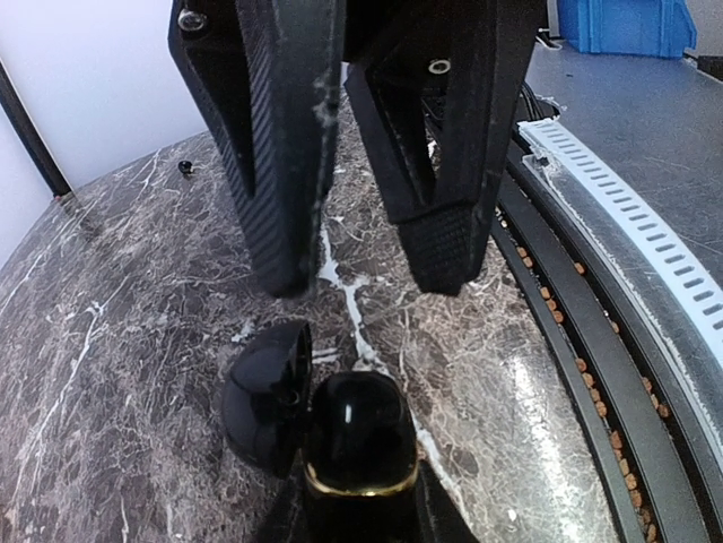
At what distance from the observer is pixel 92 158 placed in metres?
0.657

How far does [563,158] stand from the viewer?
28.5 centimetres

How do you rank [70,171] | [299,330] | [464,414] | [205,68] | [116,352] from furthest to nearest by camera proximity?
1. [70,171]
2. [116,352]
3. [464,414]
4. [299,330]
5. [205,68]

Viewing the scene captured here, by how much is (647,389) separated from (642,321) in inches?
1.53

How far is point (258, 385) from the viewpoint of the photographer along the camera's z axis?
70 millimetres

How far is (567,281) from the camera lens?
204 millimetres

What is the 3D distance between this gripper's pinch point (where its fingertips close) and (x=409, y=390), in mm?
95

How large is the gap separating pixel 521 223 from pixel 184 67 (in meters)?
0.234

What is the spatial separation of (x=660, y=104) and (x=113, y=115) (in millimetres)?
872

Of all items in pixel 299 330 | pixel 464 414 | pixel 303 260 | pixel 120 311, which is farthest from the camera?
pixel 120 311

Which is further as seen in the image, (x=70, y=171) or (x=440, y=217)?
(x=70, y=171)

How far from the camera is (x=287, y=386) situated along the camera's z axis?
7.4cm

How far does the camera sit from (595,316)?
18.2cm

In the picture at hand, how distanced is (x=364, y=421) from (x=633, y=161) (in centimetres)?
33.1

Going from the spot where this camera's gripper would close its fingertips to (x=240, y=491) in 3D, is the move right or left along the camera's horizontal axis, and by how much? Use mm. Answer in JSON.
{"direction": "left", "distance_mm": 57}

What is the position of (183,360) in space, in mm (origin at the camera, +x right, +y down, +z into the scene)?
(-111, 57, 234)

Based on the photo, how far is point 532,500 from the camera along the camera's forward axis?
13.0 centimetres

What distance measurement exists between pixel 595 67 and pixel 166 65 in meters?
0.694

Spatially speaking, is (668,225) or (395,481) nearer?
(395,481)

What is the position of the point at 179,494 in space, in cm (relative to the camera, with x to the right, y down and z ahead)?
(-9.1, 11.6, 16.6)

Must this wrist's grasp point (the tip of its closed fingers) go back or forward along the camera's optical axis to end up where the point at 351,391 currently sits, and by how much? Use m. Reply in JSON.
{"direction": "back", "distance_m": 0.022}

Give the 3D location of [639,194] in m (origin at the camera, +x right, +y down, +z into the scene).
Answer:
(0.217, -0.059, 0.233)

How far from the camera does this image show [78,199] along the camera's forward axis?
0.561 meters

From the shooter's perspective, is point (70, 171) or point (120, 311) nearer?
point (120, 311)

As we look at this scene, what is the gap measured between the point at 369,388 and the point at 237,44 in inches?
3.06

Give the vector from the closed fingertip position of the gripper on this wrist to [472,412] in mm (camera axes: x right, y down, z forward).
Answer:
(53, 11, 74)

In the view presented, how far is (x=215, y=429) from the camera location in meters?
0.192
